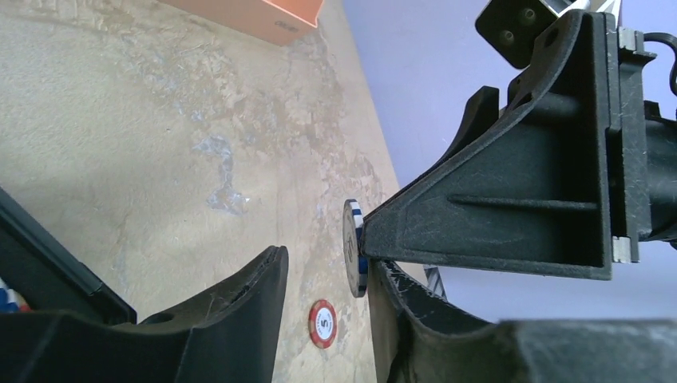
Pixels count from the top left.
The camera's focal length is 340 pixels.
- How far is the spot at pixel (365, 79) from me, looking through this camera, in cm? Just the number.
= 52.9
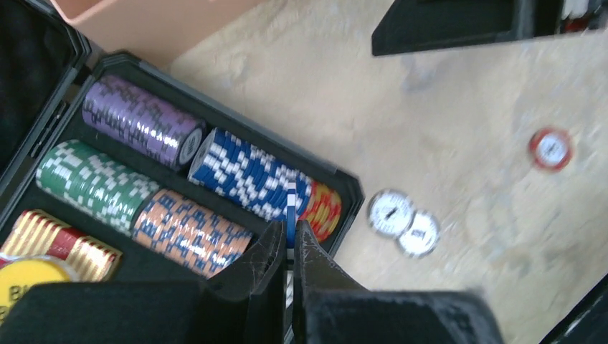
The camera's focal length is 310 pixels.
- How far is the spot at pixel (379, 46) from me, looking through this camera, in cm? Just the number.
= 17.1
